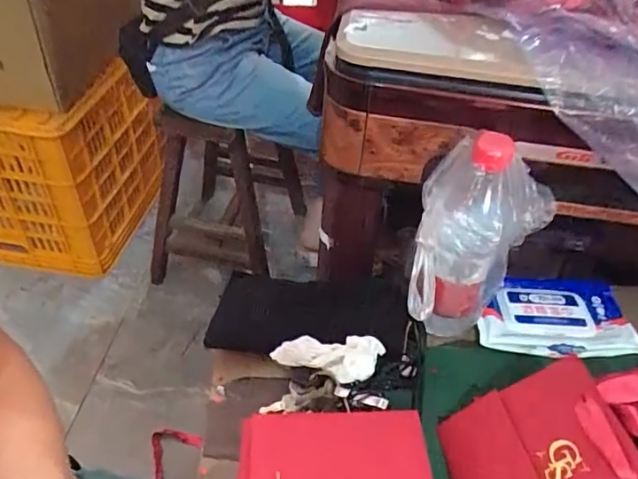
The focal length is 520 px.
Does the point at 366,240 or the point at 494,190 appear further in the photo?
the point at 366,240

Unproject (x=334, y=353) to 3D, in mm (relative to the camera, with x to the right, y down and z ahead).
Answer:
(14, 106, 479)

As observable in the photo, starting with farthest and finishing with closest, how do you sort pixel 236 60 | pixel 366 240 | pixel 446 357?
pixel 236 60 → pixel 366 240 → pixel 446 357

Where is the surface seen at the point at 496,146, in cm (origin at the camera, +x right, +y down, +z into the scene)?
(13.9, -7.3, 40.5)

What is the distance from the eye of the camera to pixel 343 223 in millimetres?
602

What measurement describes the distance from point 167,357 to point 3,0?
706 mm

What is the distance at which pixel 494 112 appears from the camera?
426mm

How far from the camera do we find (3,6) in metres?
0.880

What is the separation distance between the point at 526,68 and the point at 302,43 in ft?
2.262

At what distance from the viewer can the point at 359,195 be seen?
0.537 metres

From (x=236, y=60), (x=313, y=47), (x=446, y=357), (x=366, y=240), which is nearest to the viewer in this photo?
(x=446, y=357)

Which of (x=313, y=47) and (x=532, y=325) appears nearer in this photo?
(x=532, y=325)

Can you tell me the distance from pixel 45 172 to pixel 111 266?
271 mm

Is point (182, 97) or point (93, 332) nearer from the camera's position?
point (182, 97)

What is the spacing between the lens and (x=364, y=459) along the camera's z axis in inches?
15.78

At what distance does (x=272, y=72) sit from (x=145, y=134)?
44.3 centimetres

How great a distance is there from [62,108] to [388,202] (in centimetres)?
77.8

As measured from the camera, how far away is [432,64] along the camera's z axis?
0.413 m

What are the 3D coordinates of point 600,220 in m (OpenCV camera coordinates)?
(0.268, -0.018, 0.494)

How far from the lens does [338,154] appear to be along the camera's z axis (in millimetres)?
487

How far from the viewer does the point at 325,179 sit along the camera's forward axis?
1.758ft

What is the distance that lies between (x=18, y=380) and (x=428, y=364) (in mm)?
363

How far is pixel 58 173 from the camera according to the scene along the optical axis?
3.378ft
